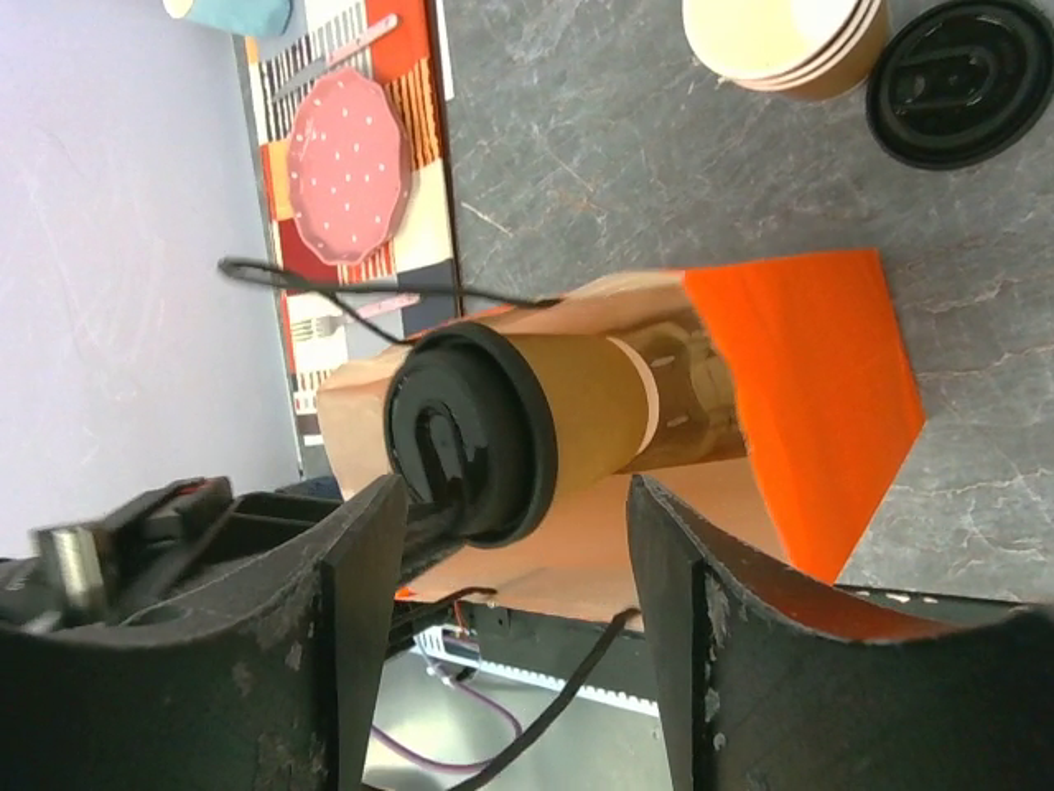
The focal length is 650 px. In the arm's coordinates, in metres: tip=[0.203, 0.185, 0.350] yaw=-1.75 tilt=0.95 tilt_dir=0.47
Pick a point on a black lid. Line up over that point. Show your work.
Black lid: pixel (470, 432)
Spot straight below the gripper: (864, 360)
Gap right in the image: about -0.060 m
Gap up in the image: about -0.003 m
Image right, in the arm's axes = (cos(yaw), sin(yaw)) = (cos(-1.75), sin(-1.75)) = (-0.178, -0.984)
Image up, in the arm's axes = (-sin(yaw), cos(yaw)) = (0.984, -0.178)
Move = gap right * image right + gap up * image up = -0.060 * (-0.178, -0.984) + (-0.003) * (0.984, -0.178) = (0.008, 0.060) m
New position = tip + move = (0.203, 0.185) + (0.008, 0.060) = (0.211, 0.245) m
Length of the move = sqrt(0.008^2 + 0.060^2) = 0.061 m
Lined up before the move (within 0.02 m)? 0.061 >= 0.02, so no
